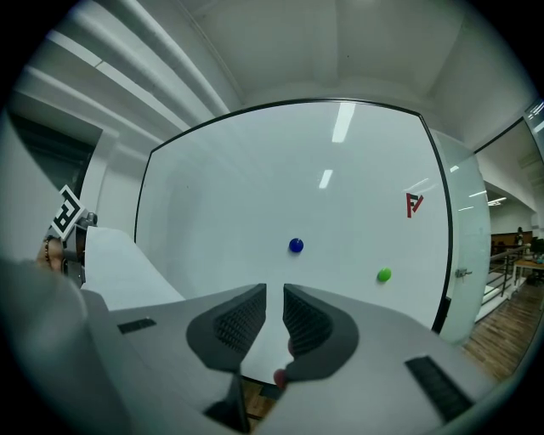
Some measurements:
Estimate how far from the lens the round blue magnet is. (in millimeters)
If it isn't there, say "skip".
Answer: 264 millimetres
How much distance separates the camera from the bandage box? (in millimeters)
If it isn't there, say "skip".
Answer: skip
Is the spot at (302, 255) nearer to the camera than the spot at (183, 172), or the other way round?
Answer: the spot at (302, 255)
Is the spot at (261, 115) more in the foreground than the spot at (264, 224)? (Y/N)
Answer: N
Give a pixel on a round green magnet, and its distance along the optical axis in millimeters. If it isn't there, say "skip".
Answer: (383, 274), 213 millimetres
